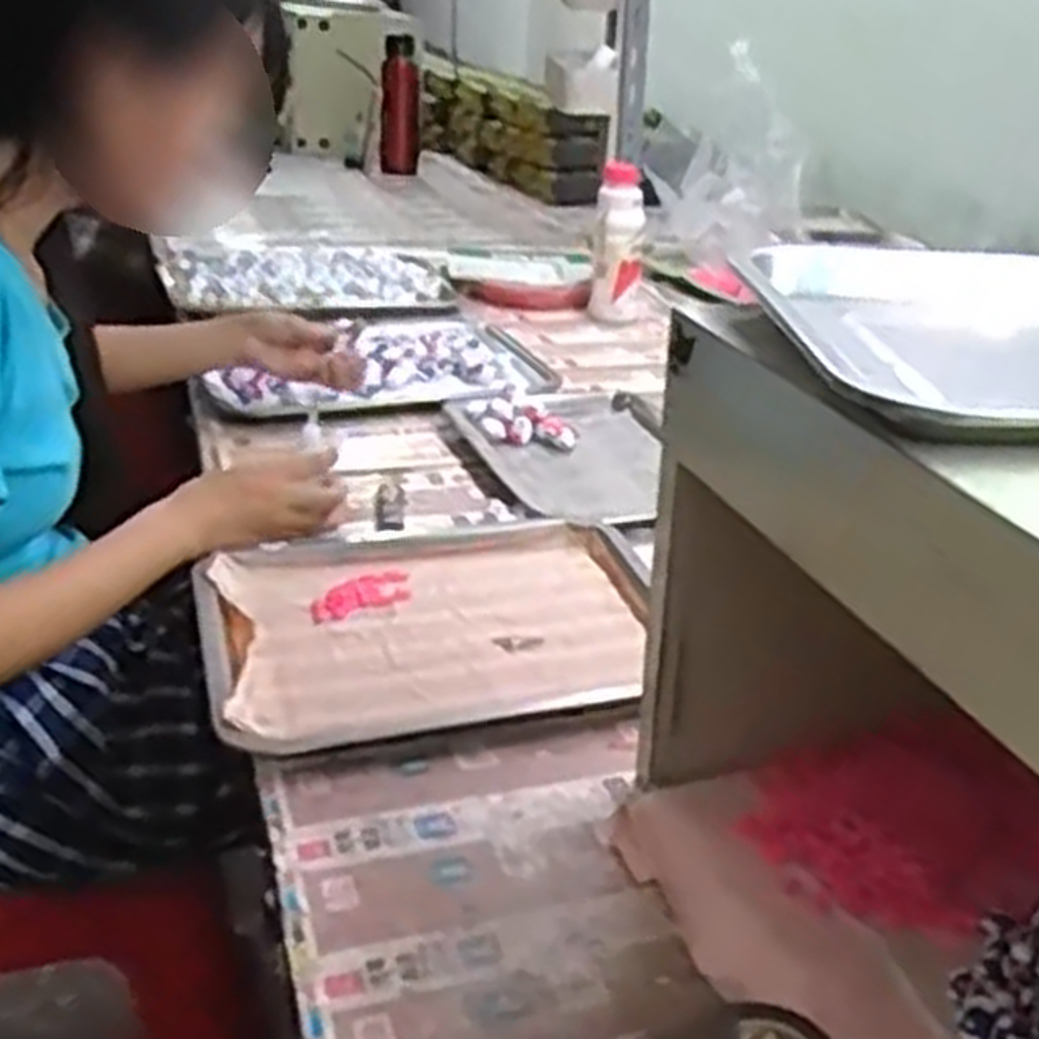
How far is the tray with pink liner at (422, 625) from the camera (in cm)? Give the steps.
Edge pixels: (204, 663), (646, 598)
Physical size ≈ 31.7 cm
Size in the image = √((646 − 204)² + (663 − 598)²) = 447 px
Focal length ≈ 1260 px
Depth = focal length × physical size / size in the image = 1260 × 31.7 / 447 = 89.4 cm
